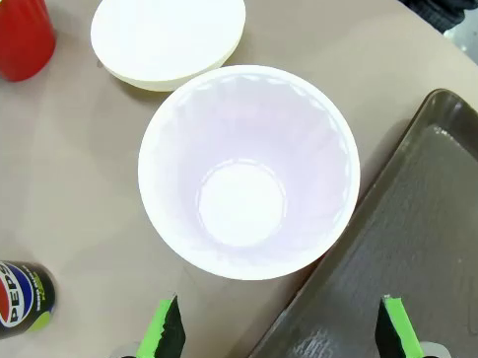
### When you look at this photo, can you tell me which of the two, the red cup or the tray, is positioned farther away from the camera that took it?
The tray

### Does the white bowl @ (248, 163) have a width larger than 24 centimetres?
No

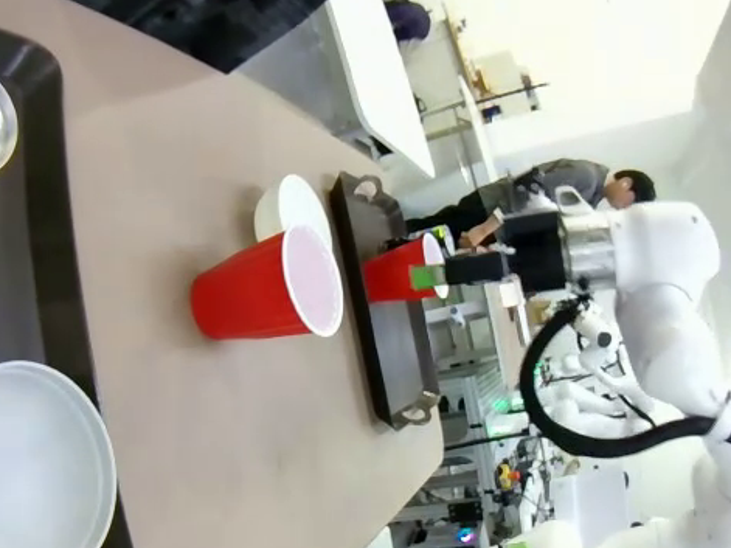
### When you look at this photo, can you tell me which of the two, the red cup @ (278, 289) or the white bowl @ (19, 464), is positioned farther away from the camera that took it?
The red cup

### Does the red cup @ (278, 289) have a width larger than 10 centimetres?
No

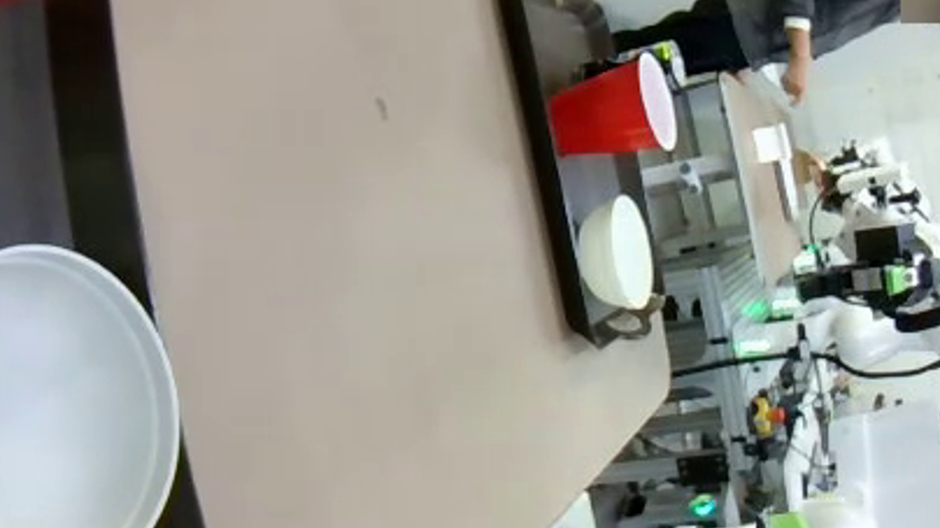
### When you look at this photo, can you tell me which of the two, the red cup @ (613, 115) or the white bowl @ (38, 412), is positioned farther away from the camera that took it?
The red cup

